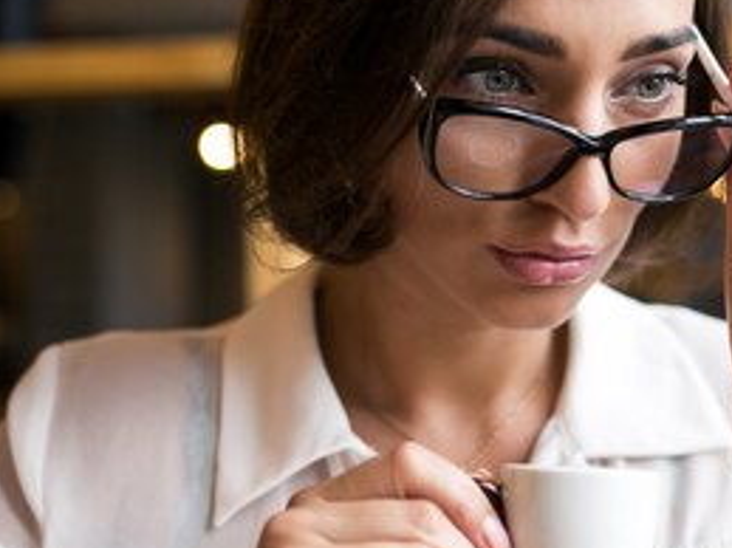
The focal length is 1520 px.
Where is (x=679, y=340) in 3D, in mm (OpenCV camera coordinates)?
(264, 56, 1262)

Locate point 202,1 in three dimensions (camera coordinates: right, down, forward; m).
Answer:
(-1.17, -1.97, 11.37)

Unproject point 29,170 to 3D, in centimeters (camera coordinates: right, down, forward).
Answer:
(-269, -82, 1276)

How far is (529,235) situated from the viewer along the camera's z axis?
3.24 ft

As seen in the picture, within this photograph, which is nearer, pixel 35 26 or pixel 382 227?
pixel 382 227

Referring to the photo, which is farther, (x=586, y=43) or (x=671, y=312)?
(x=671, y=312)

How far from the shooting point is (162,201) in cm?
1410

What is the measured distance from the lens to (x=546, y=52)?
3.14 ft

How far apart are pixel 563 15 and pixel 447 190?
0.44 feet

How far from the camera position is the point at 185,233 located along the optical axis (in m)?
14.7

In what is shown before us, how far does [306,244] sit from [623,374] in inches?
10.6

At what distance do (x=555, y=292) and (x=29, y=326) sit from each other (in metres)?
11.9

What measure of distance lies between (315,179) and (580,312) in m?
0.27

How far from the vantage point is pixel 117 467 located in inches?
45.1

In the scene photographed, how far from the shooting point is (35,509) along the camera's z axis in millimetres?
1124

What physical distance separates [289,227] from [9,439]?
26 cm

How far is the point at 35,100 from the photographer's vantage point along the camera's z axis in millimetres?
2175

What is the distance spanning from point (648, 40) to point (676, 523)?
38 cm

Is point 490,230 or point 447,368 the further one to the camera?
point 447,368

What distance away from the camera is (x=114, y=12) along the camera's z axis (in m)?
11.5

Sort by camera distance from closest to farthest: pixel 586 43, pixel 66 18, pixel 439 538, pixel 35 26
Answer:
pixel 439 538
pixel 586 43
pixel 35 26
pixel 66 18

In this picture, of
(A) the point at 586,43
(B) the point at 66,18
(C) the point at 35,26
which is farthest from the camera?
(B) the point at 66,18

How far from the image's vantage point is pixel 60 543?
44.0 inches
